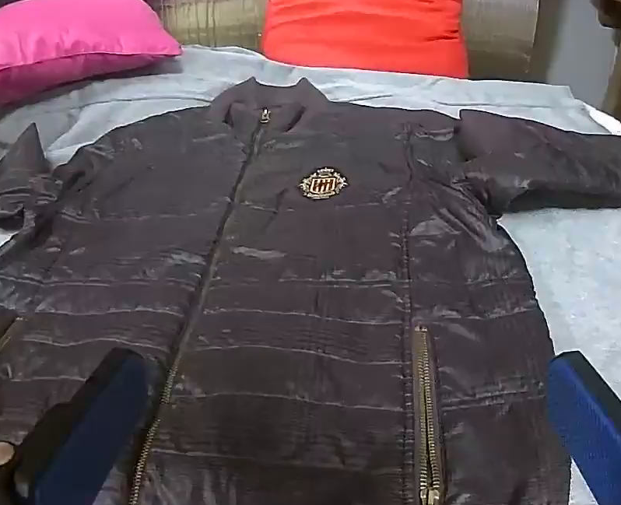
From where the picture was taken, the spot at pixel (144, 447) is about 265 millimeters away.
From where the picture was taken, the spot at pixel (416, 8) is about 803 millimeters away.
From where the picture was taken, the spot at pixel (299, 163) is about 510 millimeters away.
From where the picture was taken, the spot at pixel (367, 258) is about 389 millimeters away.
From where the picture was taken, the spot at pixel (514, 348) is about 305 millimeters away.
